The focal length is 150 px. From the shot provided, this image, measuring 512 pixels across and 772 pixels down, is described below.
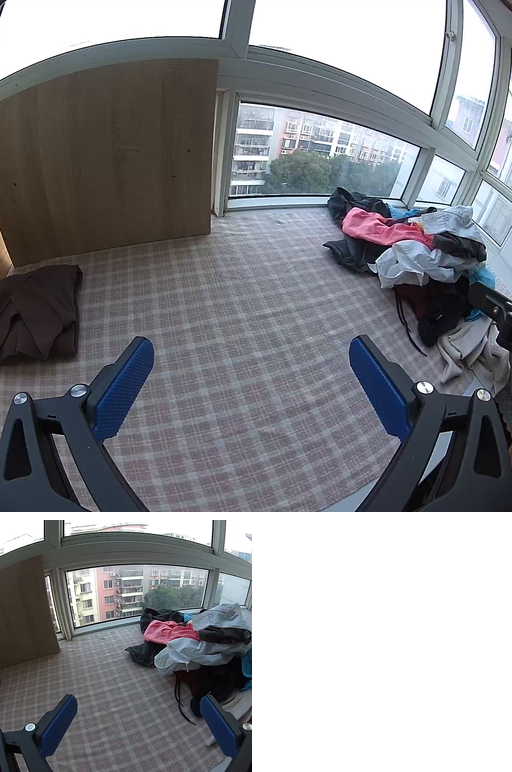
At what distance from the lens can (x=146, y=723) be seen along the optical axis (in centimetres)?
33.9

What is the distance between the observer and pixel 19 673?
0.487 metres

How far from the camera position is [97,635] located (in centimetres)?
68.6

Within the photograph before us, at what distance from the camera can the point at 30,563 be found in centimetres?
39.1

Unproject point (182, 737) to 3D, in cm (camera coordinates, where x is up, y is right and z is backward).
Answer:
(-22.7, 13.7, -29.5)

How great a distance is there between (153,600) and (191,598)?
0.955ft

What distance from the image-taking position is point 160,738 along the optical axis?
30.1 centimetres

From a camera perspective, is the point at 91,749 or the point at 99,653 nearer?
the point at 91,749

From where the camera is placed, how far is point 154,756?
0.866 feet

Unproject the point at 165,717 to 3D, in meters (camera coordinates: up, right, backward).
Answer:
(-0.189, 0.103, -0.350)

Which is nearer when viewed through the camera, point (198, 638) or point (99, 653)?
point (198, 638)

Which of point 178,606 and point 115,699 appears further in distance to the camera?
point 178,606

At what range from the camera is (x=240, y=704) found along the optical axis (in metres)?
0.299

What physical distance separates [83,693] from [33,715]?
18.3 cm

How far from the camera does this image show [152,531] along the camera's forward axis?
558 millimetres

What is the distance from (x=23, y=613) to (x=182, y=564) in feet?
2.575

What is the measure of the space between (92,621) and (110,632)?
4.43 inches

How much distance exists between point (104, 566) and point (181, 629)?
0.430 meters

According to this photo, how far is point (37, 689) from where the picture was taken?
42.9 cm

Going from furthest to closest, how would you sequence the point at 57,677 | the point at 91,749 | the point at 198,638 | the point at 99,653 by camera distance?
the point at 99,653 > the point at 57,677 > the point at 198,638 > the point at 91,749

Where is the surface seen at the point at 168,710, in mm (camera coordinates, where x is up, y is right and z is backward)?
(-177, 114, -368)

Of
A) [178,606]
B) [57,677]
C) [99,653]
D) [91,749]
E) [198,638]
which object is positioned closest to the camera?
[91,749]

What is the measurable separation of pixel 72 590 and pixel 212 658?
611 millimetres
